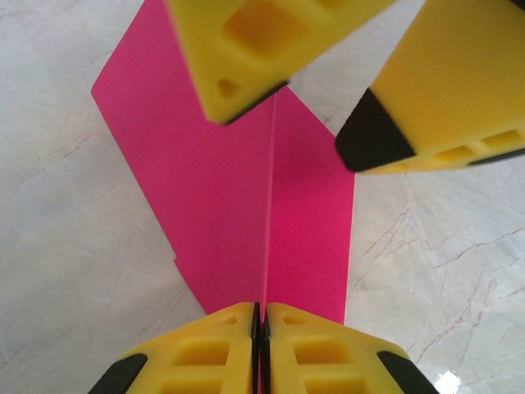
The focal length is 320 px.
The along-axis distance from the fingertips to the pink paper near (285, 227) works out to 5.1 cm.
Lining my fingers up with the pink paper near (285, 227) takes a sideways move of 1.1 cm right.
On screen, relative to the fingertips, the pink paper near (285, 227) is higher.
